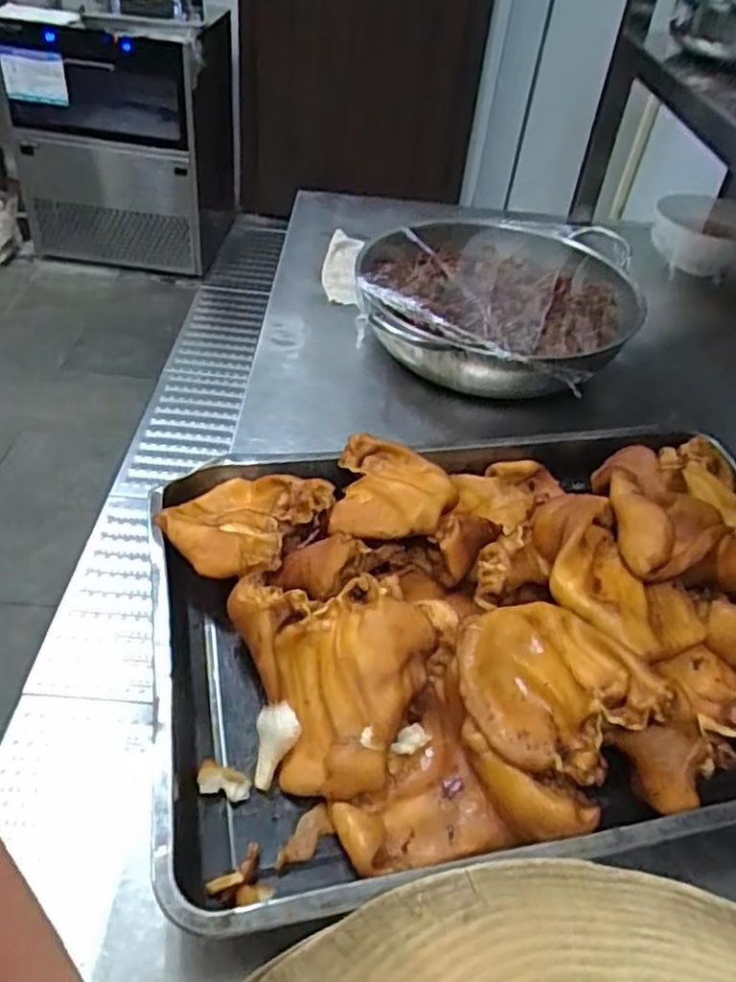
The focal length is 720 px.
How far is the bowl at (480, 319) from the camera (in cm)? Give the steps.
Opposite edges: (358, 306), (645, 306)
Real size ≈ 36.8 cm
Size in the image = 645 − 358 = 287 px
Distance from the camera = focal length × real size ÷ size in the image = 720 × 36.8 ÷ 287 = 92.3 cm
